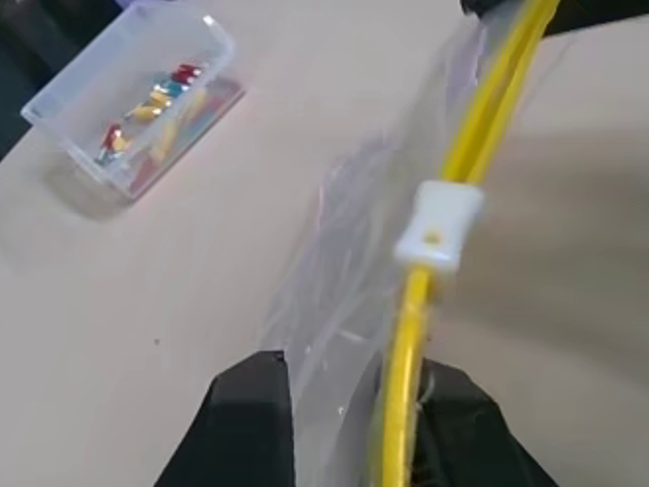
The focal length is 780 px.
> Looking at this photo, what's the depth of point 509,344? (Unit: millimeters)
220 mm
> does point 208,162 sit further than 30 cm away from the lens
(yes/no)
yes
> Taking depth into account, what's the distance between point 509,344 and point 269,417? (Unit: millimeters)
156 mm
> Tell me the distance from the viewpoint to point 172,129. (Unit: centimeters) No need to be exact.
39 cm
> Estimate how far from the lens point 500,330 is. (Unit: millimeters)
225 mm
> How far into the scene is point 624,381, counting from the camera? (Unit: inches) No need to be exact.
8 in
